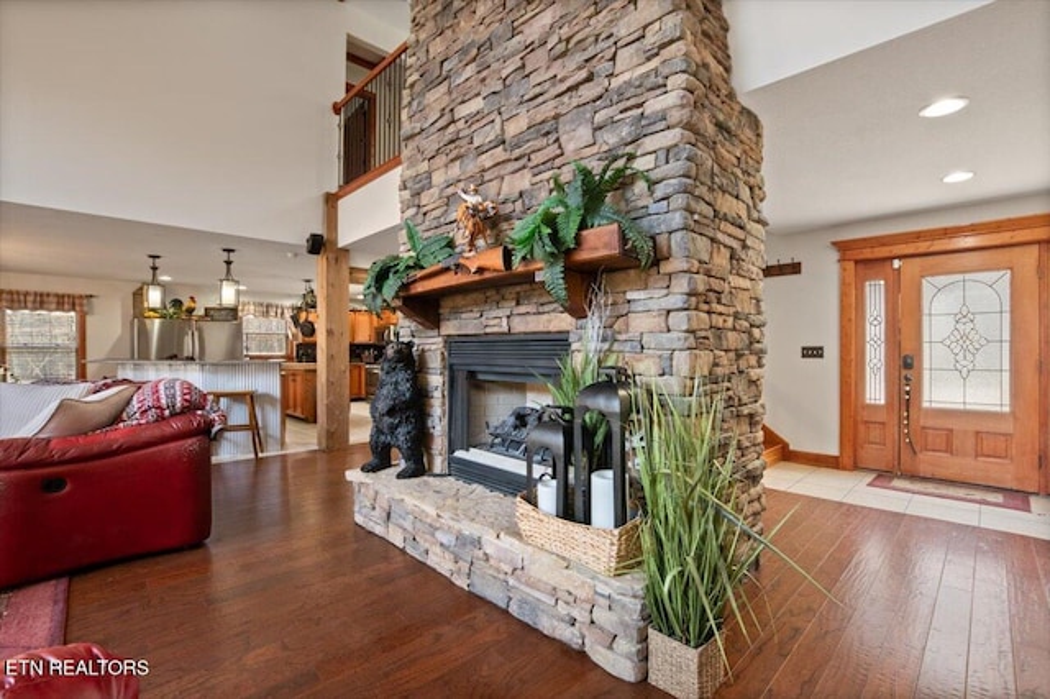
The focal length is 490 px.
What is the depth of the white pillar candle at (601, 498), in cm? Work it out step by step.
Opposite edges: (602, 469), (602, 528)
True size ~ 22.3 cm
Size in the image = 528 - 469 = 59 px
Distance = focal length * true size / size in the image = 490 * 22.3 / 59 = 185.2 cm
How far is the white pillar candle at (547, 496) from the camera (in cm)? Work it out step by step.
Opposite edges: (547, 476), (548, 514)
True size ~ 15.7 cm
Size in the image = sqrt((548 - 547)**2 + (514 - 476)**2) = 38 px
Distance = focal length * true size / size in the image = 490 * 15.7 / 38 = 202.4 cm
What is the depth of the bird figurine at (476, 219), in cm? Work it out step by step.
Opposite edges: (473, 183), (468, 255)
True size ~ 38.6 cm
Size in the image = sqrt((473 - 468)**2 + (255 - 183)**2) = 72 px
Distance = focal length * true size / size in the image = 490 * 38.6 / 72 = 262.7 cm
